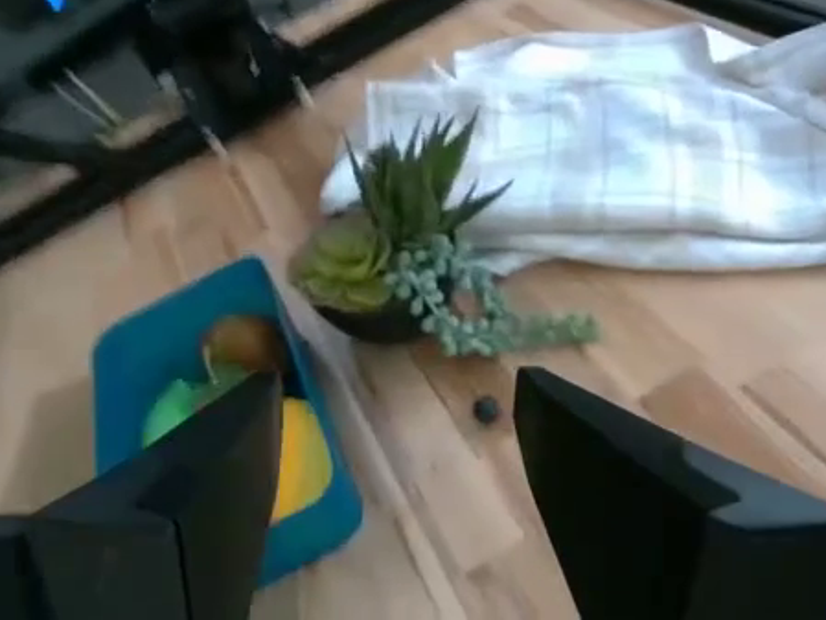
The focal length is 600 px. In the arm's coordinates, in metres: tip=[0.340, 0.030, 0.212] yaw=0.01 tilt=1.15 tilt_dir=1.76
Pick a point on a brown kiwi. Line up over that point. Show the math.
Brown kiwi: at (241, 343)
Where the gripper would land: below the picture
Offset right in the picture ≈ -0.148 m
Offset up in the picture ≈ 0.171 m
Picture right, in the arm's axes = (cos(yaw), sin(yaw)) = (cos(0.01), sin(0.01)) = (1.000, 0.010)
Picture up, in the arm's axes = (-sin(yaw), cos(yaw)) = (-0.010, 1.000)
Move = offset right × picture right + offset up × picture up = -0.148 × (1.000, 0.010) + 0.171 × (-0.010, 1.000) = (-0.150, 0.170) m
Target = tip + move = (0.340, 0.030) + (-0.150, 0.170) = (0.190, 0.200) m
Length of the move = √((-0.150)² + 0.170²) = 0.227 m
Lined up already (within 0.02 m)? 0.227 ≥ 0.02, so no
